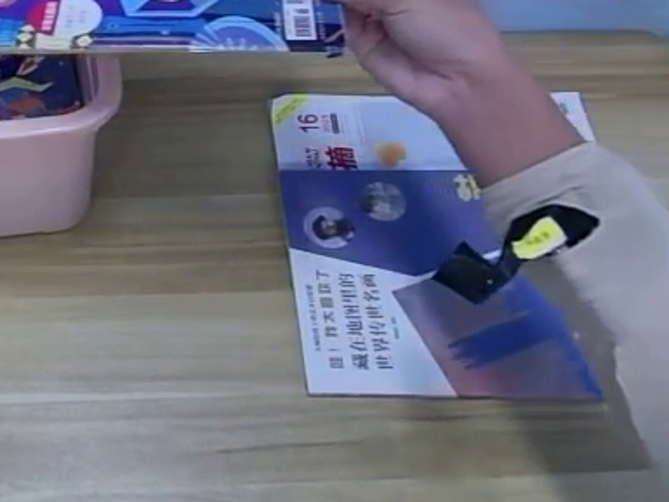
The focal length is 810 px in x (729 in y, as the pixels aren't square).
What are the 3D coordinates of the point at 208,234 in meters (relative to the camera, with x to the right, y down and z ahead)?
(-0.092, -0.012, 0.614)

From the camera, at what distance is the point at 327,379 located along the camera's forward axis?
22.58 inches

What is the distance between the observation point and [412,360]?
596 mm

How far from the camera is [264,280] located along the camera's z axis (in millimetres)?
603

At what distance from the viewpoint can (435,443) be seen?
1.889 ft

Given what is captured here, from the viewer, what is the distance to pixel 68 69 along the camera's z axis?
0.61m

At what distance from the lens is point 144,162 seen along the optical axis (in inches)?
25.33

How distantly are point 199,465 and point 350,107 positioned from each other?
13.81 inches

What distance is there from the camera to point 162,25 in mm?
400

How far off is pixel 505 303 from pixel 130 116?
32.8cm

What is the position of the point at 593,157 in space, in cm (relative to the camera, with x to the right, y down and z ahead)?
(12.1, -5.3, 43.8)

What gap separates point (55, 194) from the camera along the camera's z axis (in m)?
0.54

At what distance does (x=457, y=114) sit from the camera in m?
0.44

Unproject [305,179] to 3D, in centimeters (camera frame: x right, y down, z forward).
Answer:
(-2.2, -6.2, 65.6)

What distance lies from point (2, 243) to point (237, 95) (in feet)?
0.86
